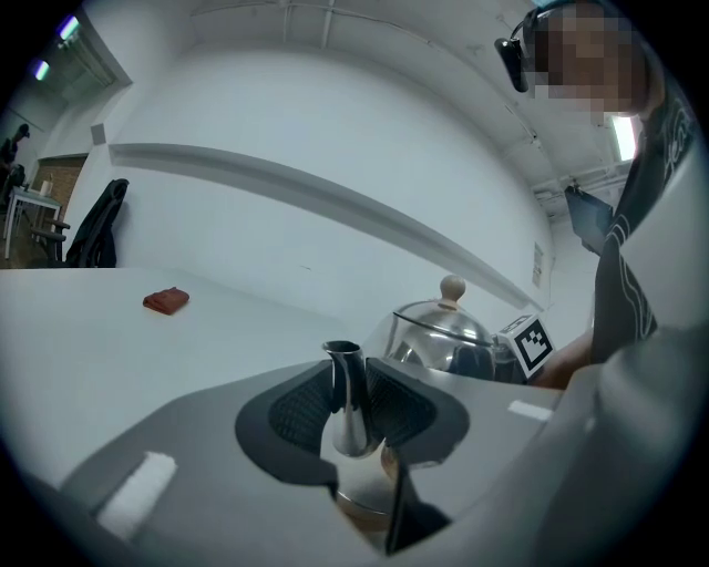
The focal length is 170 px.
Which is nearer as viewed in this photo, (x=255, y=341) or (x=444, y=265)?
(x=255, y=341)

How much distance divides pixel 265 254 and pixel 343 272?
49.1 centimetres

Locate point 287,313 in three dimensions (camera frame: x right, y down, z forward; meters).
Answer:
(-0.305, 0.149, 0.727)

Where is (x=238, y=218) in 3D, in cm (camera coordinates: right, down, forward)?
(-70.1, -38.3, 86.4)

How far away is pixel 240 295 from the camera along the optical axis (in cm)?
75.8

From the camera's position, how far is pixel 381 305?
1112 mm

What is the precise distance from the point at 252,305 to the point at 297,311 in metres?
0.238

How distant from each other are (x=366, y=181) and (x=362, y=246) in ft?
1.316

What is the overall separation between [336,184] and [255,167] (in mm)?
533

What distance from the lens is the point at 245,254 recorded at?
34.94 inches

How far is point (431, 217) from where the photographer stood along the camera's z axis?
1.022m

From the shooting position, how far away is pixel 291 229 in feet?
3.109

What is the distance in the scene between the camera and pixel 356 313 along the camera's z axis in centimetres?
107.1

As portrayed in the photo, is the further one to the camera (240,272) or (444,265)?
(444,265)

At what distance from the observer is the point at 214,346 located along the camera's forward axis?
0.905ft

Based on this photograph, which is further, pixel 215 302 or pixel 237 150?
pixel 237 150

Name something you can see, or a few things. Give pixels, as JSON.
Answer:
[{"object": "polished steel kettle", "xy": [439, 331]}, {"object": "round wooden lid knob", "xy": [450, 289]}]

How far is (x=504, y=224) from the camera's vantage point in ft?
4.200
